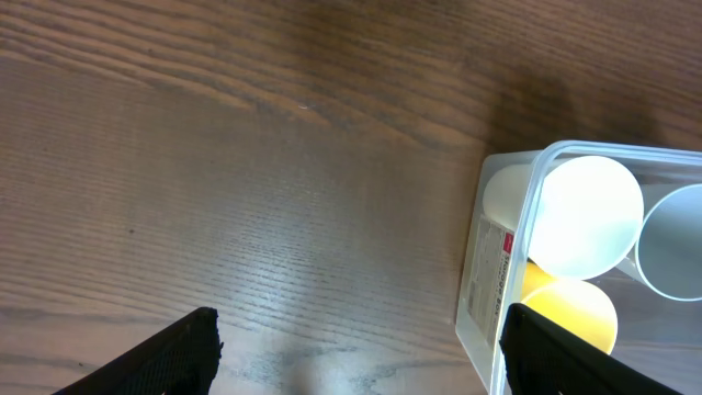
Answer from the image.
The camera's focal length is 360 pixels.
how far left-right is the container at pixel (479,288) relative to the hand
Options: 9 centimeters left | 9 centimeters right
9 centimeters right
How far in front of the tool tip does the container at pixel (479,288) sit along the approach axis, ignoring sideways offset?
Options: 25 centimeters | 14 centimeters
14 centimeters
